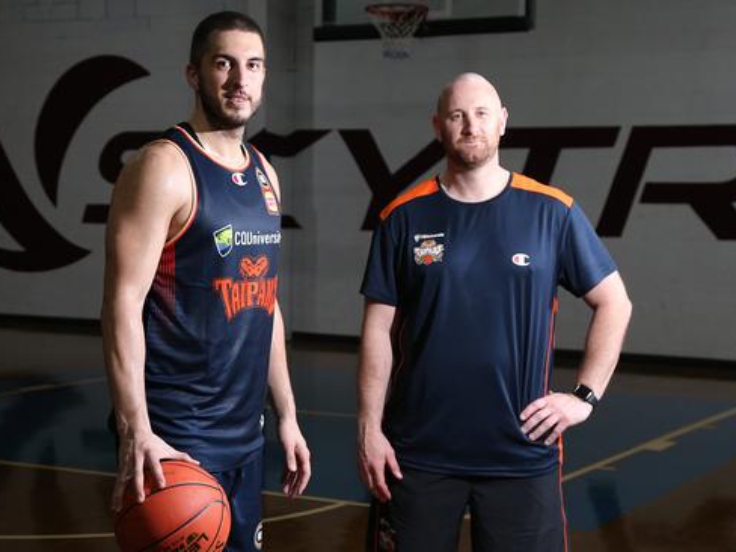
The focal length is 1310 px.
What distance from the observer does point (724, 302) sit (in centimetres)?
1116

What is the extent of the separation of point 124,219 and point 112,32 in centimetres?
1115

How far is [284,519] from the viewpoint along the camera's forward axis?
221 inches

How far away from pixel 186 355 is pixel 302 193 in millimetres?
9955

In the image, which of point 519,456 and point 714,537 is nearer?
point 519,456

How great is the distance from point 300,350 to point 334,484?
571 cm

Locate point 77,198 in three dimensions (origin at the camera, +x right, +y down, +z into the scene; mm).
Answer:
(-3057, -818, 13732)

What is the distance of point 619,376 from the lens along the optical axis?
10.6 m

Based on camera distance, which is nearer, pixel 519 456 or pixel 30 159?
pixel 519 456

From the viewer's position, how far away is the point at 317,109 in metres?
12.7

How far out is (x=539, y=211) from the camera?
311cm

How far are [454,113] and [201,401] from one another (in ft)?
2.87

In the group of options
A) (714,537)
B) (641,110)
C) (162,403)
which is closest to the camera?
(162,403)

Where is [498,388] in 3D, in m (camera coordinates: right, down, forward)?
(0.30, 0.26, 3.08)

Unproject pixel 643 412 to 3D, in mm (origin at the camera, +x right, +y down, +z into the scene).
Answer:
(1828, 907, 8780)

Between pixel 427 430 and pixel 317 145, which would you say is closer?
pixel 427 430

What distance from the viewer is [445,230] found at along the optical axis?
3.10 metres

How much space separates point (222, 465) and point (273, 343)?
35cm

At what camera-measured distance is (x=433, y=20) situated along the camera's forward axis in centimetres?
1204

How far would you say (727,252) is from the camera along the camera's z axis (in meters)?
11.2

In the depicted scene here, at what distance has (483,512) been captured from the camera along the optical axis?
3.08 meters

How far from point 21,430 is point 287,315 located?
17.5 ft

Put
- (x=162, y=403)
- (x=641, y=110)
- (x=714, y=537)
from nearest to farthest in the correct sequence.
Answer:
(x=162, y=403) < (x=714, y=537) < (x=641, y=110)
